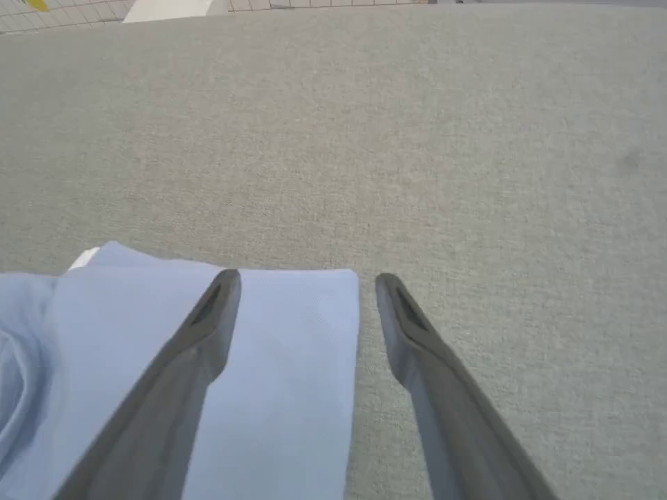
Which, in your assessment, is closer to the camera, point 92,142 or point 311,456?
point 311,456

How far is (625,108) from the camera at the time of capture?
10.37 inches

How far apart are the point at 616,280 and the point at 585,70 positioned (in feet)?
0.58

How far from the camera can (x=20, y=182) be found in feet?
0.89

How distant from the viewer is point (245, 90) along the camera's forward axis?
29.4 centimetres

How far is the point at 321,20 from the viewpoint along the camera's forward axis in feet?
1.13

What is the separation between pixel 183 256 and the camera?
0.754 feet

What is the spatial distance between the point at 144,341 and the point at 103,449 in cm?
14.1

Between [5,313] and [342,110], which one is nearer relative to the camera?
[5,313]

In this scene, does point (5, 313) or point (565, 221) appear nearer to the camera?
point (5, 313)

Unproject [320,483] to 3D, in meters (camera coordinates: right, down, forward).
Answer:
(-0.006, 0.115, 0.167)

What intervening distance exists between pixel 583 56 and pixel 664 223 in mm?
155

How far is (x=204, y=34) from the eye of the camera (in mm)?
346

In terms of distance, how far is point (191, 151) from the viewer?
0.27m

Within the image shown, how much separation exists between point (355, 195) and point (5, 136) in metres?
0.35

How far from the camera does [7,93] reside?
33.1cm

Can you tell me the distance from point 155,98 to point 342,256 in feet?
0.77

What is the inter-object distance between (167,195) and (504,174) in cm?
24.0

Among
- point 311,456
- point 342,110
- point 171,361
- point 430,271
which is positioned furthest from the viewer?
point 342,110

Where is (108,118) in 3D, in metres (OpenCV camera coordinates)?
(-0.205, -0.121, 0.293)

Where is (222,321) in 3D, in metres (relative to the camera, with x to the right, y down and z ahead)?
(-0.028, 0.018, 0.084)

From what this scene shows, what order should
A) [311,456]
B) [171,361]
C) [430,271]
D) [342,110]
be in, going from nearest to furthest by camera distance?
1. [171,361]
2. [311,456]
3. [430,271]
4. [342,110]

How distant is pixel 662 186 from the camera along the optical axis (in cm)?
23.5
